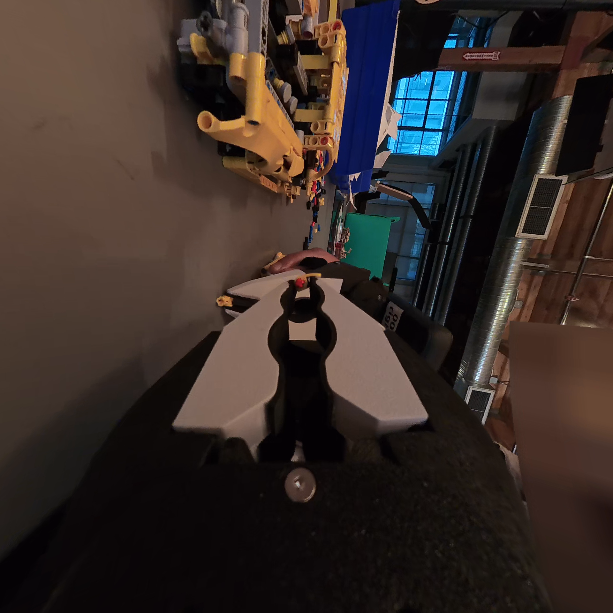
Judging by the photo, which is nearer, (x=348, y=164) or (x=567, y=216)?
(x=348, y=164)

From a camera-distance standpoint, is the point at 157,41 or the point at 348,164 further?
the point at 348,164

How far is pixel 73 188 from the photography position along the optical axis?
0.088 meters

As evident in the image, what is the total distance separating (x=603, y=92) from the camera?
0.639m

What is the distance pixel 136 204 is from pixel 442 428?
14.0 cm

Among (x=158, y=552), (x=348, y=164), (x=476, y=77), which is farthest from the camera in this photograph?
(x=476, y=77)

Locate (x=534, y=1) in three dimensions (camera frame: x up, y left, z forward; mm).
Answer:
(650, -488, 549)

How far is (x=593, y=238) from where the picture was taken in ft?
7.696

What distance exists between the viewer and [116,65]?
95 mm

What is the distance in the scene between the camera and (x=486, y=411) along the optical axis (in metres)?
3.520

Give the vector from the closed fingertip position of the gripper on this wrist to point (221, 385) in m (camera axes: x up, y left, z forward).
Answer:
(-0.037, 0.025, -0.078)

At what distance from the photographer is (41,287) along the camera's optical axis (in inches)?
3.26

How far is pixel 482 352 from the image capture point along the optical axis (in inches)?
138.24

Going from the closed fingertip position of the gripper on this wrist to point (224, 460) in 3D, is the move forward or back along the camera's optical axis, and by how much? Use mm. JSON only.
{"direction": "back", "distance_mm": 94}

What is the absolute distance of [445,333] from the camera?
0.201m

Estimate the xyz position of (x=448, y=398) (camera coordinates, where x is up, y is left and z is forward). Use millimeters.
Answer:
(-26, -39, 71)

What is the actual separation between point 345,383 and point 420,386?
0.022 metres

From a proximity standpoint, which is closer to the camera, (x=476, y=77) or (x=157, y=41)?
(x=157, y=41)

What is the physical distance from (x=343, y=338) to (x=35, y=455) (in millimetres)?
114

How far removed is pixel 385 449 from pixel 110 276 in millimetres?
119

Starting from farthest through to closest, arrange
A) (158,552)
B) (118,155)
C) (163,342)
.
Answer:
(163,342) → (118,155) → (158,552)

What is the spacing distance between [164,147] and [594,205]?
469.7 cm

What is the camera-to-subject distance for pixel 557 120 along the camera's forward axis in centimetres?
279.7

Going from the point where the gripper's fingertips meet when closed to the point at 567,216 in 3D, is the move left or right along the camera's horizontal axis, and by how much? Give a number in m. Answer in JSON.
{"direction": "right", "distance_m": 3.464}

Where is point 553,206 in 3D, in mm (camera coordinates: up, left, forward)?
(1123, -2765, 2876)

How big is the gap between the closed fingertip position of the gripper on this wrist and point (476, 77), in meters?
6.938
